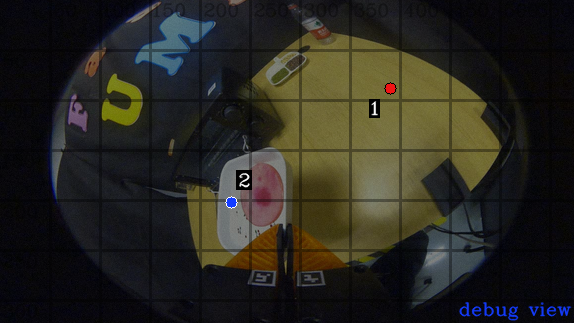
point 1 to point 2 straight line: 0.362 m
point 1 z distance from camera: 0.223 m
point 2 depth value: 0.231 m
